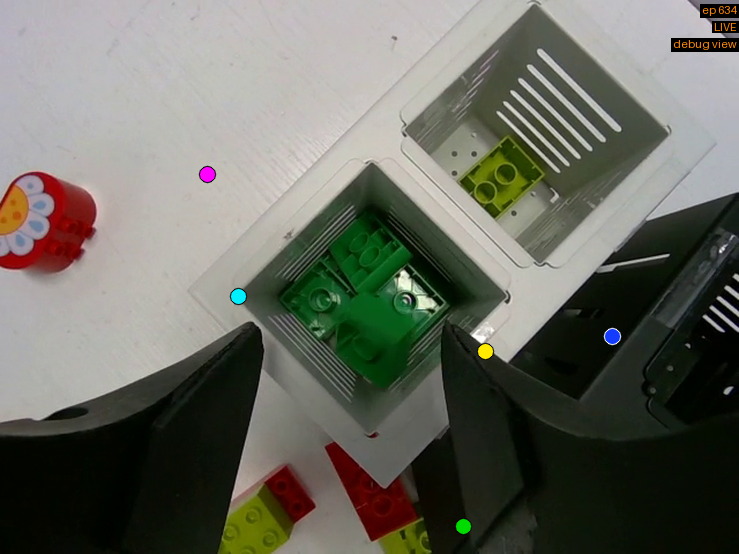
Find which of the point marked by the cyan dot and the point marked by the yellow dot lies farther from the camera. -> The point marked by the cyan dot.
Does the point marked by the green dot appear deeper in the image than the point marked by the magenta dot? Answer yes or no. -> No.
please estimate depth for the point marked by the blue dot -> 18.0 centimetres.
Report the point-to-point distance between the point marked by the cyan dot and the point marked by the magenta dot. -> 16.6 centimetres.
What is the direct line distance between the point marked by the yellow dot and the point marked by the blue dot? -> 9.2 centimetres.
